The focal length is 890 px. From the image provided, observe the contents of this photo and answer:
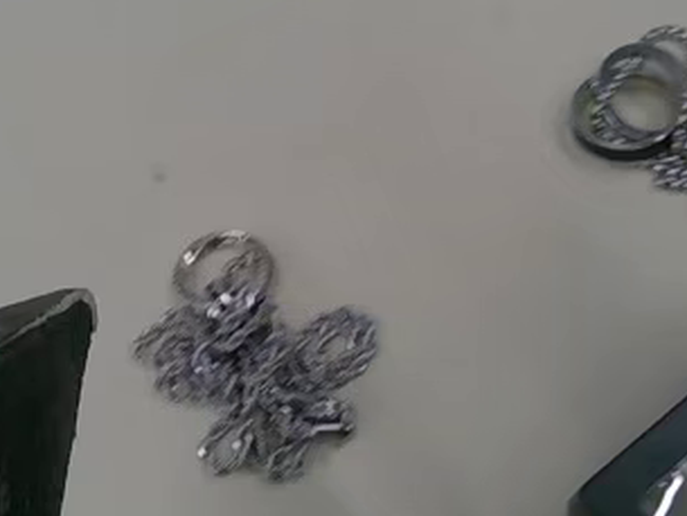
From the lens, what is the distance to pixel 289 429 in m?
0.161

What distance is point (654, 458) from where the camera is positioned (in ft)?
0.492

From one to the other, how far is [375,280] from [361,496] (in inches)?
1.65

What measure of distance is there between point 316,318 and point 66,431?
8.3cm

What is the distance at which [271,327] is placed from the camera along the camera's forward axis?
0.563 ft

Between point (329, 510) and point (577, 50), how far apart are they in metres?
0.111

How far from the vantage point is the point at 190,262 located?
7.12 inches

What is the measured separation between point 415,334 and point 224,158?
2.30 inches

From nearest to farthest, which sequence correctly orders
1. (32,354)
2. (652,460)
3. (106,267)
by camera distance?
1. (32,354)
2. (652,460)
3. (106,267)

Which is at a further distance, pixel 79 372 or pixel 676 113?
pixel 676 113

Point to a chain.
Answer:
[260,354]

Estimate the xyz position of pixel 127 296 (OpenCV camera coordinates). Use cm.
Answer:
(-4.4, 0.8, 17.9)

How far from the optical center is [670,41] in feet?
0.628

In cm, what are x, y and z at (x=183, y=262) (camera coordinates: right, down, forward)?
(-3.3, 0.1, 18.1)

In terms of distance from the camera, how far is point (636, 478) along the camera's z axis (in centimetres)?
14.9

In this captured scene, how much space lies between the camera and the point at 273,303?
17.4 centimetres

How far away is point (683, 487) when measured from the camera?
0.149m
